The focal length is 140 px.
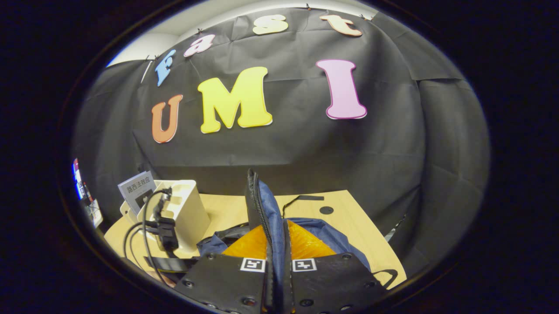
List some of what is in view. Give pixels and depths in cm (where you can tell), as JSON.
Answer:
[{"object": "grey-covered book", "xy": [136, 188]}, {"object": "cream plastic bookshelf", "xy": [185, 209], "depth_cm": 32.9}]

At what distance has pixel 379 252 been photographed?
26.1cm

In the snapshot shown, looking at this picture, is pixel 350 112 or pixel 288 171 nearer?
pixel 350 112

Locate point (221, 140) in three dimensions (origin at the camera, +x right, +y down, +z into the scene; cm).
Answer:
(-24.8, -15.1, 59.5)

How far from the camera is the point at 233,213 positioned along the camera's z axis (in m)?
0.536

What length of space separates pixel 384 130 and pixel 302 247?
624 millimetres

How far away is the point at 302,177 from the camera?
597 mm

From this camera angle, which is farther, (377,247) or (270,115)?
(270,115)

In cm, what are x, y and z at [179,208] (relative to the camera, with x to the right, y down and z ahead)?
(-26.0, 11.4, 30.3)

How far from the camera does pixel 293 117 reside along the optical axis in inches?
20.00

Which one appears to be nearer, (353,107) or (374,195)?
(353,107)

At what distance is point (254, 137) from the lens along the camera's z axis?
22.19 inches

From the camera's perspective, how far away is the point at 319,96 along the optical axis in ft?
1.500

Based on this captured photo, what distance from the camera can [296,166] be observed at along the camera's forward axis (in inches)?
22.62

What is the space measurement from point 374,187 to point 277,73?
71.1 cm

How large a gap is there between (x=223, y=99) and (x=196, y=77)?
0.254m

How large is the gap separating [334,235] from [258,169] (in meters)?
0.409

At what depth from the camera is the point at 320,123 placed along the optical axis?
0.493 meters
